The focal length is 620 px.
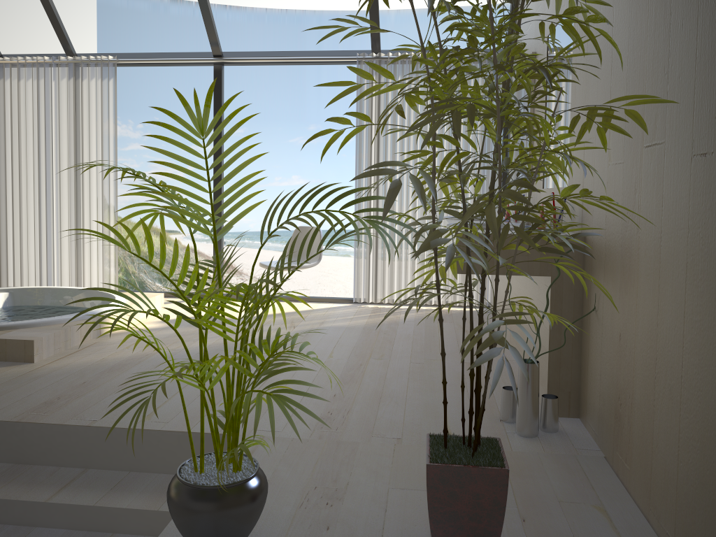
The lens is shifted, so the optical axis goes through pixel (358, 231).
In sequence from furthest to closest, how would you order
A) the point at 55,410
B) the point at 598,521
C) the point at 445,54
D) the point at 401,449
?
the point at 55,410, the point at 401,449, the point at 598,521, the point at 445,54

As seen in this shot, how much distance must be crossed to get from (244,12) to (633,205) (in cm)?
1471

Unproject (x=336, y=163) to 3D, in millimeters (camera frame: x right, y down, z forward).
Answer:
(-537, -1715, 15592)

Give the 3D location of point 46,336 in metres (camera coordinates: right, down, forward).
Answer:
(-1.73, 0.58, 3.43)

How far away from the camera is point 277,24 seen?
15356 mm

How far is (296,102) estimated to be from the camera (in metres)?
15.5

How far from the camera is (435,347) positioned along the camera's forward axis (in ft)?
12.5

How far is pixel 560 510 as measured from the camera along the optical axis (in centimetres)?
184

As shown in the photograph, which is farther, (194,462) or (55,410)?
(55,410)

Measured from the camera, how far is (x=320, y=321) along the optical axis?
4.56 metres

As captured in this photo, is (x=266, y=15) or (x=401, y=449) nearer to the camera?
(x=401, y=449)

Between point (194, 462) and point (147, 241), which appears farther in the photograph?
point (194, 462)

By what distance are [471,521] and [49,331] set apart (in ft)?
9.45

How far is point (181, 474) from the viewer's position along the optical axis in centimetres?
158

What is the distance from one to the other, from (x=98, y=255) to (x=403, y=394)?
360 centimetres

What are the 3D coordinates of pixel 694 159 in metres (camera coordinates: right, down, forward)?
(0.83, -0.18, 1.53)

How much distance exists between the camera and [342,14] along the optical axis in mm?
15389

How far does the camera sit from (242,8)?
15188 millimetres

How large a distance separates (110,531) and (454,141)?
1810 mm

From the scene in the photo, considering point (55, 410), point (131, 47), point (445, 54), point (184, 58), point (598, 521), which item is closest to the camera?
point (445, 54)

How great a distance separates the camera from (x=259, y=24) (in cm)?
1528

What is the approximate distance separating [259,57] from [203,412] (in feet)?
13.5

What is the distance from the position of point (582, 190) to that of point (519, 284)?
227 cm
